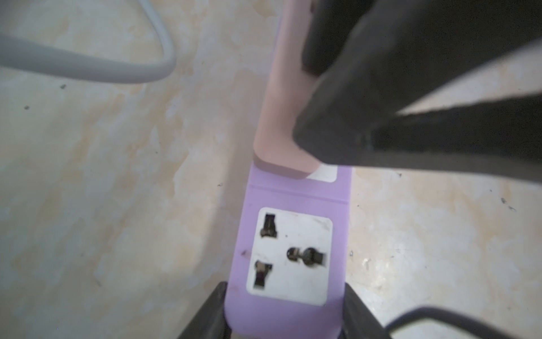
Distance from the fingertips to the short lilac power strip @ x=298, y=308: 0.03 metres.
